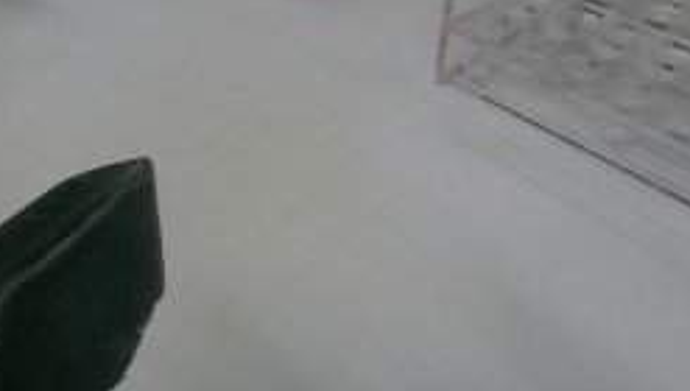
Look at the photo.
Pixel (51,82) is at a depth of 0.28 m.
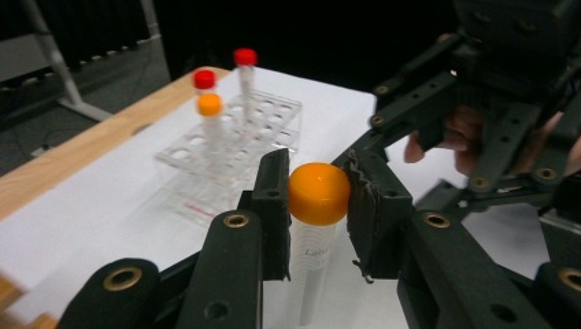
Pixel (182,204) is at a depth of 0.31 m.
